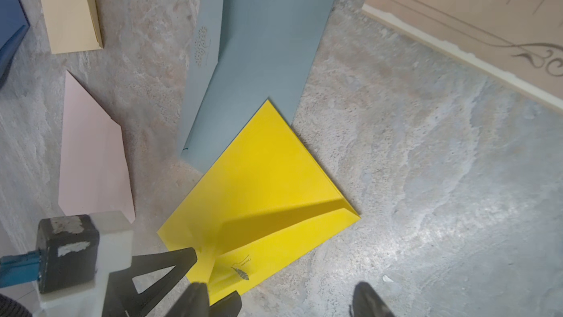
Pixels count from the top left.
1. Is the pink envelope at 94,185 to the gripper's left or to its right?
It's left for the pink envelope at 94,185.
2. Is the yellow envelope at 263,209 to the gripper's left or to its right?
It's left for the yellow envelope at 263,209.
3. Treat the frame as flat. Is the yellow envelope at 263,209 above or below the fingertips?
In the frame, the yellow envelope at 263,209 is above the fingertips.
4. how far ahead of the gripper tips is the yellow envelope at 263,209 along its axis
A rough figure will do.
5 inches more.
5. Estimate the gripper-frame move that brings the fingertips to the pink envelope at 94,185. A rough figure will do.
It's 10 inches left, 5 inches down and 10 inches forward in the gripper's frame.
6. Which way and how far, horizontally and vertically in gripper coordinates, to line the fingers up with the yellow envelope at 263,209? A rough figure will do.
Move 1 inch left and 3 inches down.
